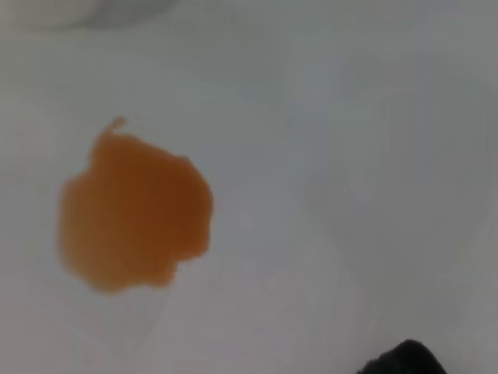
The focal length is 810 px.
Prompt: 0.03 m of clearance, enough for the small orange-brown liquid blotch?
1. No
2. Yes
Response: 1

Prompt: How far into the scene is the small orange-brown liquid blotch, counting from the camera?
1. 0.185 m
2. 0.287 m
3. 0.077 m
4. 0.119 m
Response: 2

